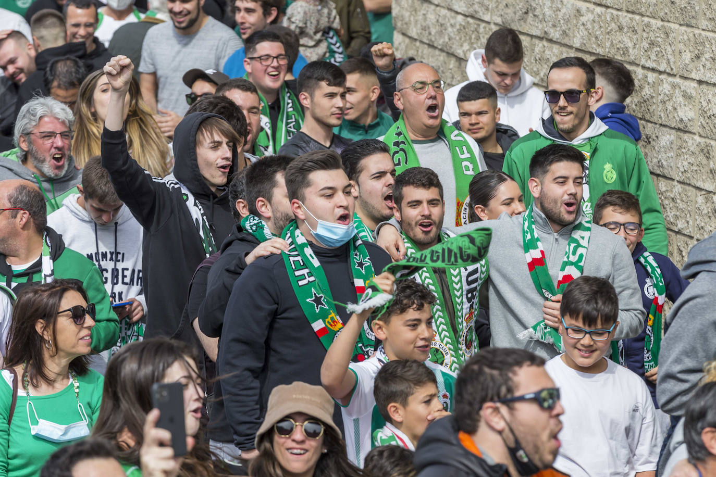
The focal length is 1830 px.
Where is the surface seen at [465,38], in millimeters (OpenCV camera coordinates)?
(1205, -2243, 20453)

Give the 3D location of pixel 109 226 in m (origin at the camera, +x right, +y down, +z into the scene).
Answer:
(-1.64, -0.08, 12.04)

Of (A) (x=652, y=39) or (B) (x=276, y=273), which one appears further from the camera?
(A) (x=652, y=39)

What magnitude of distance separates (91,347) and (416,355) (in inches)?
78.9

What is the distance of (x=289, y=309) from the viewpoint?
28.4ft

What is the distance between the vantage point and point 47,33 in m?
20.0

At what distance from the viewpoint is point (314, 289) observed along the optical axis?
862 centimetres

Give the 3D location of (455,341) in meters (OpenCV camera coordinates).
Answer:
(0.52, 0.56, 9.81)

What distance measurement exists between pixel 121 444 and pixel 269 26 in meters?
11.9

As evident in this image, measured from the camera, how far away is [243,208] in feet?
34.8

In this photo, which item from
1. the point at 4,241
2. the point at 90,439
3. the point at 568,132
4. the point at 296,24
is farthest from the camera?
the point at 296,24

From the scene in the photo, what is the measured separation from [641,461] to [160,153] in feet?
19.7

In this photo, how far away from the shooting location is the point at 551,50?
56.8ft

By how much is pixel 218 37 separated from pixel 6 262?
7990 mm

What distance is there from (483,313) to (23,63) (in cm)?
867

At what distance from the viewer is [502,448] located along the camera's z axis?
5.56m

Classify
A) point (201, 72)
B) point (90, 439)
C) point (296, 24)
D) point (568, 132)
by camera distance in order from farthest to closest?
1. point (296, 24)
2. point (201, 72)
3. point (568, 132)
4. point (90, 439)

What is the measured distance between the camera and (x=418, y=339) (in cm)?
886

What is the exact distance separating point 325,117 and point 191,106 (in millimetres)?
1990

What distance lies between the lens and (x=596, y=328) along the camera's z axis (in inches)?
355

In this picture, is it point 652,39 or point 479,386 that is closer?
point 479,386

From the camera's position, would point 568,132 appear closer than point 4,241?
No

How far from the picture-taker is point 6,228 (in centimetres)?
1039
